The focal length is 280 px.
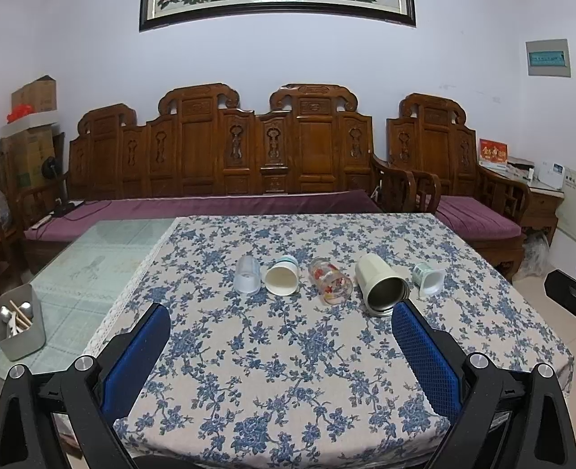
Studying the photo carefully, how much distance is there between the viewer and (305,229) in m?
0.891

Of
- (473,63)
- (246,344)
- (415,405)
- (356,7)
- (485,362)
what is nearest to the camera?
(485,362)

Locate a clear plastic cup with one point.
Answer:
(247, 274)

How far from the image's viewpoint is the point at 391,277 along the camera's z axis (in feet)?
1.581

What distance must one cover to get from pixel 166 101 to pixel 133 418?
1.704 meters

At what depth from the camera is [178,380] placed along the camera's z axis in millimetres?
372

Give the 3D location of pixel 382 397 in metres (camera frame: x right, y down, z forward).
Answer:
(0.142, 0.245, 0.347)

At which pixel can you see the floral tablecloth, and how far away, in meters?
(282, 370), 0.405 meters

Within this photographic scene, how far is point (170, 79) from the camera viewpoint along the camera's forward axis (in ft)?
4.729

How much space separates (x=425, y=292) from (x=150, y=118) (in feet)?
5.872

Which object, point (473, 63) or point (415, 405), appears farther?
point (473, 63)

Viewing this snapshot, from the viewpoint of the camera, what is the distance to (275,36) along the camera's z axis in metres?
1.361

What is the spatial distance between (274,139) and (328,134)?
0.322 meters

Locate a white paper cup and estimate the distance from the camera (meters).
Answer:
[282,276], 0.574 meters

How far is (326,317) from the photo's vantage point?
0.520 metres

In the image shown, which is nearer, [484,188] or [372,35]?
[372,35]

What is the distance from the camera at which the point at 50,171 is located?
1.298 metres

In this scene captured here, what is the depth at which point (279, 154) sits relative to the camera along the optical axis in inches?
61.97

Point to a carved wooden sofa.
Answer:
(219,154)

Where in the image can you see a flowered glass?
(330, 281)

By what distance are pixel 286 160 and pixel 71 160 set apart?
5.246ft

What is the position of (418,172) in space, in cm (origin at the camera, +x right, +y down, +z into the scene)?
(61.1, -28.4, 116.6)

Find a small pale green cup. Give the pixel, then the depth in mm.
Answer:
(431,278), 552 mm
